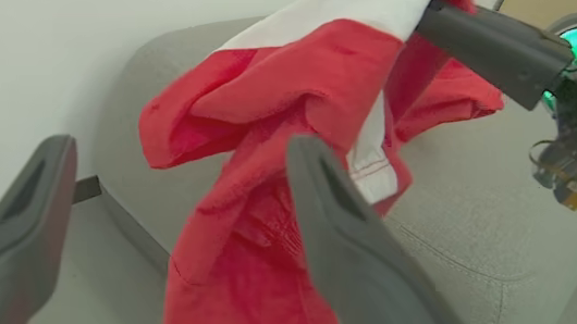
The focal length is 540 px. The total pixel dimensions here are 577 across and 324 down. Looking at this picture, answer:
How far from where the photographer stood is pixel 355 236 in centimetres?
8.5

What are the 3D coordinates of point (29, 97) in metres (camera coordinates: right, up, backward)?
(-0.334, 0.080, -0.652)

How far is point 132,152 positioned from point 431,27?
50.8cm

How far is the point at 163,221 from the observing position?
0.672 metres

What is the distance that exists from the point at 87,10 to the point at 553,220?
1.880 ft

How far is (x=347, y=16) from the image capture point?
0.209 meters

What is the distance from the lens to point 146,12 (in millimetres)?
716

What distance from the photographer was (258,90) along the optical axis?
0.205 m

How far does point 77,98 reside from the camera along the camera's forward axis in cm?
71.6

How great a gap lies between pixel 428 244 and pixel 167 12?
47.0cm

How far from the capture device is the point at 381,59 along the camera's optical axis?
0.202 metres

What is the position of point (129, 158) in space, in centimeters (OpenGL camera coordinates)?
(-20.6, 0.3, -68.2)

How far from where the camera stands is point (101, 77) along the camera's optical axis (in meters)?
0.724

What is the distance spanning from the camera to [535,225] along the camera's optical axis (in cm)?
57.6

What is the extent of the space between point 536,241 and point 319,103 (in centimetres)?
43.4

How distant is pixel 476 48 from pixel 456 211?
325mm

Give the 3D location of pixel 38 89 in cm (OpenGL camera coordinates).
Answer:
(-32.5, 9.1, -65.7)
